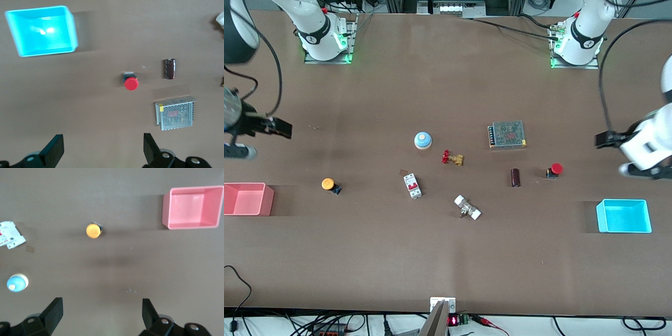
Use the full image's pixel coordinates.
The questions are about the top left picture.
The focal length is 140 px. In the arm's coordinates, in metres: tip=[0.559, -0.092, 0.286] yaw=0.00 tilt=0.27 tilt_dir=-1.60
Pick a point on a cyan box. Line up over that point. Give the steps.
Cyan box: pixel (42, 31)
Going straight down, the gripper lands at: (110, 72)
Offset right in the picture ~ -0.198 m
Offset up in the picture ~ 0.130 m
Picture right, in the arm's axes = (cos(yaw), sin(yaw)) = (cos(0.00), sin(0.00)) = (1.000, 0.000)
Picture up, in the arm's axes = (-sin(yaw), cos(yaw)) = (0.000, 1.000)
Move = offset right * picture right + offset up * picture up = -0.198 * (1.000, 0.000) + 0.130 * (0.000, 1.000) = (-0.198, 0.130) m
Target = tip + move = (0.559, -0.092) + (-0.198, 0.130) = (0.361, 0.038) m
Length of the move = sqrt((-0.198)**2 + 0.130**2) = 0.237 m
Lined up to begin with (within 0.02 m)? 0.237 >= 0.02, so no
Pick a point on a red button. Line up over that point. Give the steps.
Red button: pixel (131, 84)
Going straight down, the gripper lands at: (110, 72)
Offset right in the picture ~ 0.062 m
Offset up in the picture ~ -0.015 m
Picture right, in the arm's axes = (cos(yaw), sin(yaw)) = (cos(0.00), sin(0.00)) = (1.000, 0.000)
Picture up, in the arm's axes = (-sin(yaw), cos(yaw)) = (0.000, 1.000)
Move = offset right * picture right + offset up * picture up = 0.062 * (1.000, 0.000) + (-0.015) * (0.000, 1.000) = (0.062, -0.015) m
Target = tip + move = (0.559, -0.092) + (0.062, -0.015) = (0.621, -0.107) m
Length of the move = sqrt(0.062**2 + (-0.015)**2) = 0.064 m
Lined up to begin with (within 0.02 m)? 0.064 >= 0.02, so no
